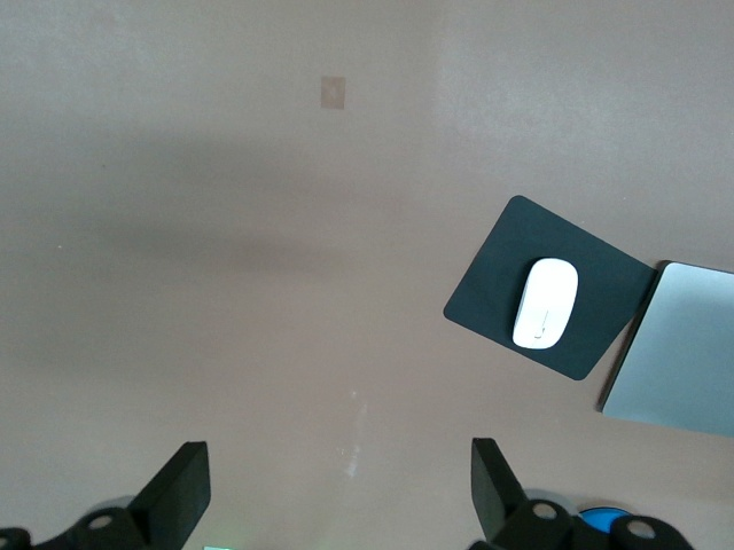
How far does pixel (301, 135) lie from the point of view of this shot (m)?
0.457 m
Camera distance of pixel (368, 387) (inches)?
22.0 in
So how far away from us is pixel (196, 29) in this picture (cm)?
42.3 cm
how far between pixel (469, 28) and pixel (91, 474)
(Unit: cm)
72.3 cm
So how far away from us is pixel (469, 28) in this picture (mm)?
424 mm
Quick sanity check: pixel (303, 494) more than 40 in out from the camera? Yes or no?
no
